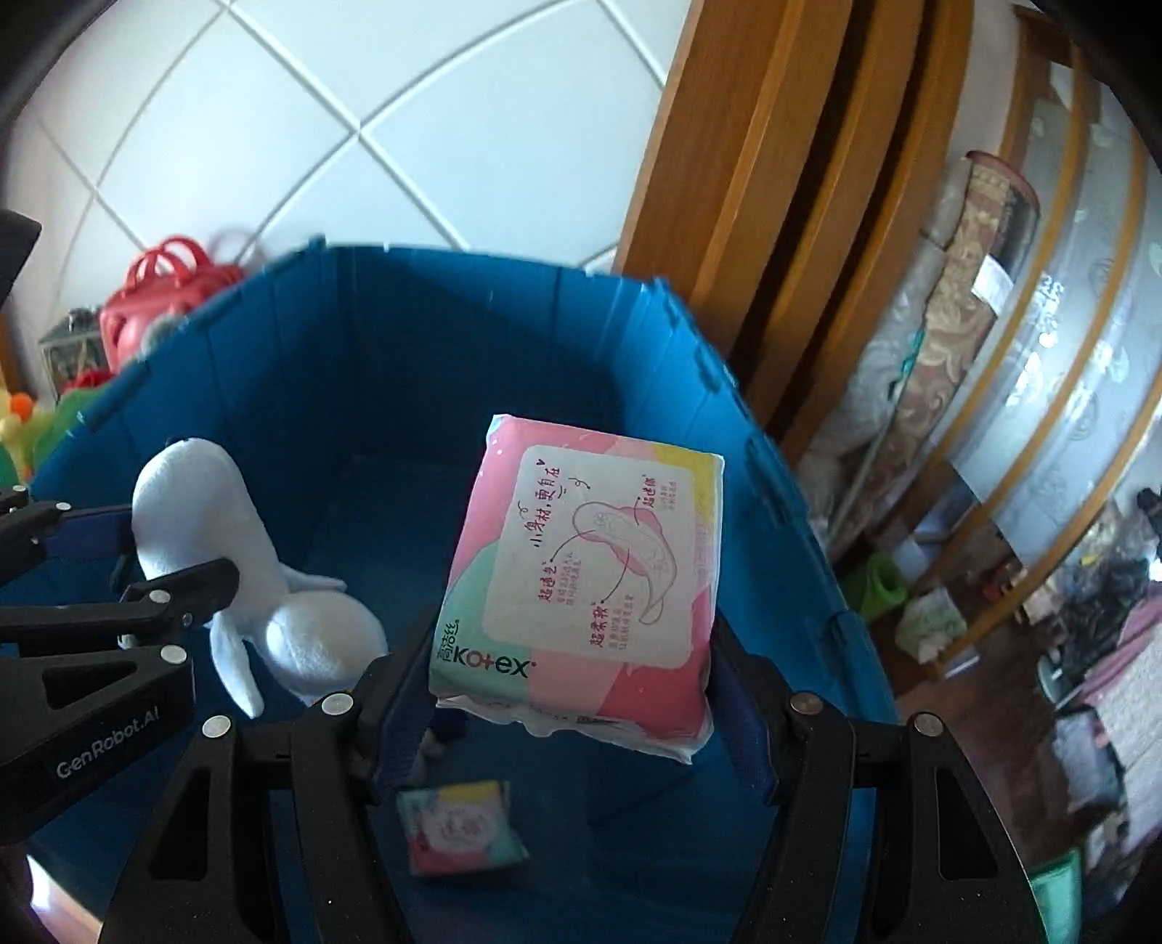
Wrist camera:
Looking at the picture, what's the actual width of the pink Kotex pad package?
About 6.8 cm.

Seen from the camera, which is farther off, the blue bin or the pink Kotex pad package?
I think the blue bin.

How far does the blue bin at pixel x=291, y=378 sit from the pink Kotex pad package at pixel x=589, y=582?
I'd say 39.3 cm.

